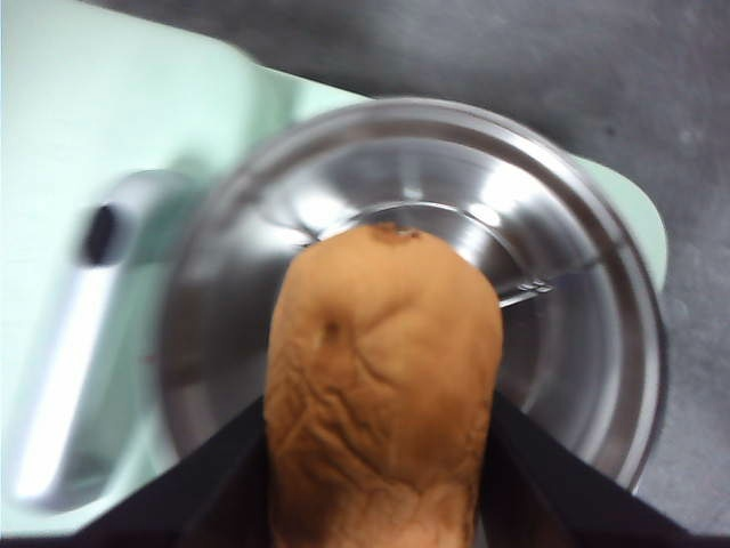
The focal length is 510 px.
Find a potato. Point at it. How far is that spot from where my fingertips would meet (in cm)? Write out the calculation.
Where the fingertips would meet: at (378, 395), depth ≈ 12.3 cm
Potato: at (383, 377), depth ≈ 7.8 cm
Forward = object depth - fingertip depth = 7.8 - 12.3 = -4.5 cm
Right of the fingertips ≈ 0.0 cm
Down from the fingertips ≈ -1.4 cm
Straight-line distance = √(forward² + right² + down²) = √((-4.5)² + 0.0² + (-1.4)²) = 4.7 cm
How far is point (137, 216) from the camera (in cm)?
18.2
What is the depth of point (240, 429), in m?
0.095
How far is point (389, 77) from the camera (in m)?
0.293
